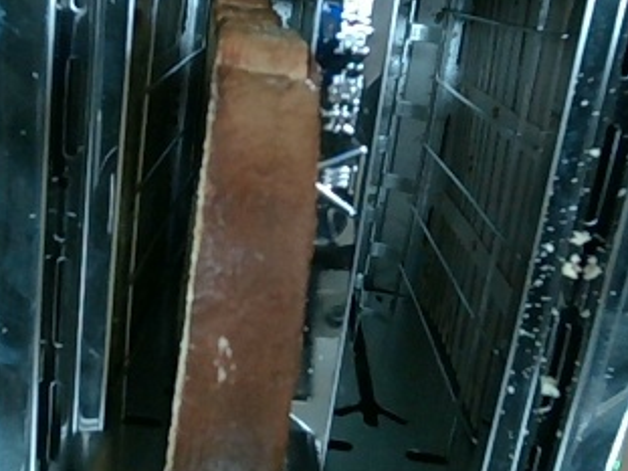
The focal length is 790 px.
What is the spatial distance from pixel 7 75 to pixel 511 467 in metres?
0.141

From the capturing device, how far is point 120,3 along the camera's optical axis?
148 millimetres

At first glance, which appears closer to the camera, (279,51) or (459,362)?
(279,51)

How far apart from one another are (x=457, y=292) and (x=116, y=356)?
103mm

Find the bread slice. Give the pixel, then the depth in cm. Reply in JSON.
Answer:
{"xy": [245, 292], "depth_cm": 12.3}

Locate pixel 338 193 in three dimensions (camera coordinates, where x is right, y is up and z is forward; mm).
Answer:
(5, 9, 164)

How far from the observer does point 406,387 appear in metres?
0.253

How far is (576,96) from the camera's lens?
0.522 ft

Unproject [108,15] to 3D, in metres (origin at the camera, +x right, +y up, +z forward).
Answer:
(-0.041, 0.043, 0.149)

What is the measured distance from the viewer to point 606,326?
0.174 m

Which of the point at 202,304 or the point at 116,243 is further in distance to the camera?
the point at 116,243

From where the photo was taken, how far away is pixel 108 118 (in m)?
0.156

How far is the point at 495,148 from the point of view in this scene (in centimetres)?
20.9

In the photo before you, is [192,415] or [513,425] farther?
[513,425]

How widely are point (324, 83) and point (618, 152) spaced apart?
6.1cm

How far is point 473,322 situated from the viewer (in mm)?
211

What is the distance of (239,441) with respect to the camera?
13.1 cm
